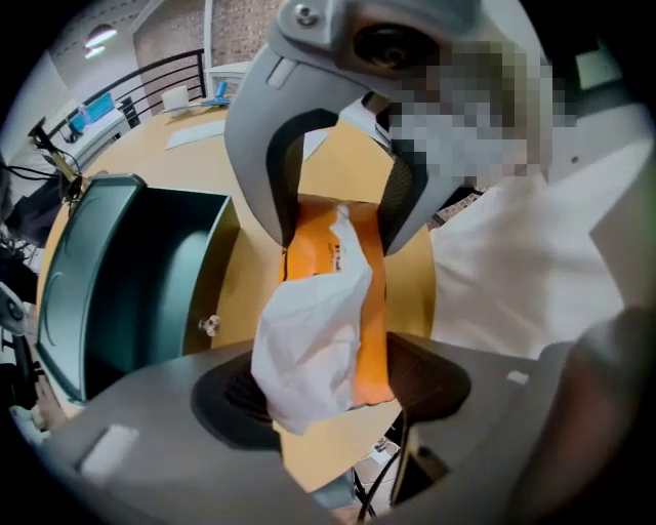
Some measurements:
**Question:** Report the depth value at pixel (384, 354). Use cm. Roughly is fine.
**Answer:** I'd estimate 9 cm.

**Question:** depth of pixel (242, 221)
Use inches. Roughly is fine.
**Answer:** Maybe 7 in.

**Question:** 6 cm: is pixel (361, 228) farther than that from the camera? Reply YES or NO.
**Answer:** YES

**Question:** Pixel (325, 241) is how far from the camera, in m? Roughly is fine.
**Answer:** Its depth is about 0.08 m.

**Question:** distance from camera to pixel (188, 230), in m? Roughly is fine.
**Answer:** That's 0.15 m.

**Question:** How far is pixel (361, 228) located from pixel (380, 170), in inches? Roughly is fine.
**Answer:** That's roughly 10 in.

